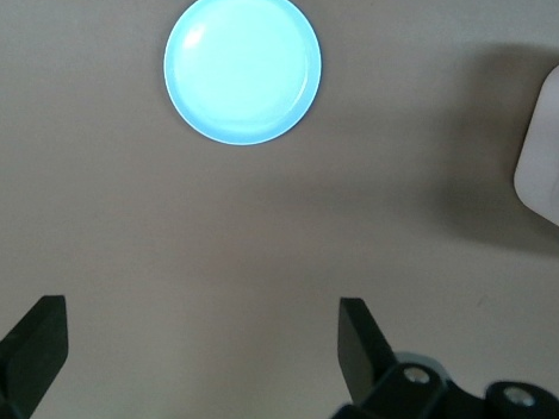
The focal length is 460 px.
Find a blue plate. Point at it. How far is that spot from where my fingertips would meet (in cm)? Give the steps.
Where the fingertips would meet: at (202, 323), depth ≈ 16.4 cm
Blue plate: at (242, 55), depth ≈ 55.9 cm
Forward = object depth - fingertip depth = 55.9 - 16.4 = 39.5 cm
Right of the fingertips ≈ 2.4 cm
Down from the fingertips ≈ -17.6 cm
Total distance = √(forward² + right² + down²) = √(39.5² + 2.4² + (-17.6)²) = 43.3 cm
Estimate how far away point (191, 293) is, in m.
0.62
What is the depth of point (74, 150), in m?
0.58
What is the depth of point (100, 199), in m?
0.60
